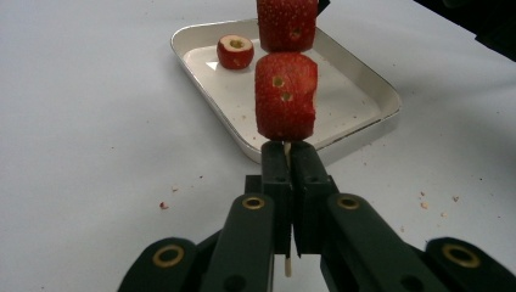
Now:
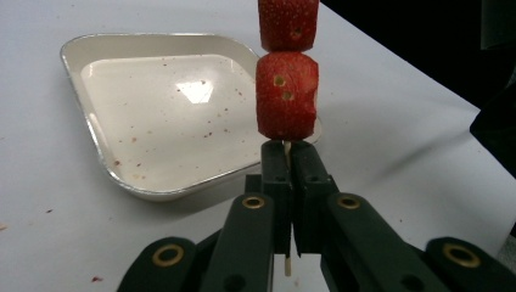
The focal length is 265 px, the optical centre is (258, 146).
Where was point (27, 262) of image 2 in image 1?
[200, 213]
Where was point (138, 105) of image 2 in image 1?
[236, 87]
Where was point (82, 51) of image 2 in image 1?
[181, 43]
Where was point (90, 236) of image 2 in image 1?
[236, 195]
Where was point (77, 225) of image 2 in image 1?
[224, 187]
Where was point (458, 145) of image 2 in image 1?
out of view
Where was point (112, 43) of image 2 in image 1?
[202, 32]
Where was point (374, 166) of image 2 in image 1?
[446, 131]
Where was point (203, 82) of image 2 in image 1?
hidden
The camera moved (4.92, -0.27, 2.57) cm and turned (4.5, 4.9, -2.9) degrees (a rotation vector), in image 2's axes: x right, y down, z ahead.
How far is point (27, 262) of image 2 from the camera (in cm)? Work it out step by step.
Same point in image 1: (200, 213)
Lens distortion: small
Without the rotation = (200, 213) rotated by (-4.5, -4.9, 2.9) degrees = (170, 234)
Shift in x = 170 − 27 = 143 px
Pixels from centre = 170 − 258 = -88 px
Depth = (focal length × move right − pixels from centre × move ahead) ÷ shift = (265 × 4.92 − (-88) × 2.57) ÷ 143 = (1303.8 − (-226.16)) ÷ 143 = 1529.96 ÷ 143 = 10.7 cm
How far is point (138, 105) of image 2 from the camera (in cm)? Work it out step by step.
Same point in image 1: (236, 87)
Lens distortion: small
Without the rotation = (236, 87) rotated by (-4.5, -4.9, 2.9) degrees = (216, 106)
Shift in x = 216 − 138 = 78 px
Pixels from centre = 216 − 258 = -42 px
Depth = (focal length × move right − pixels from centre × move ahead) ÷ shift = (265 × 4.92 − (-42) × 2.57) ÷ 78 = (1303.8 − (-107.94)) ÷ 78 = 1411.74 ÷ 78 = 18.1 cm
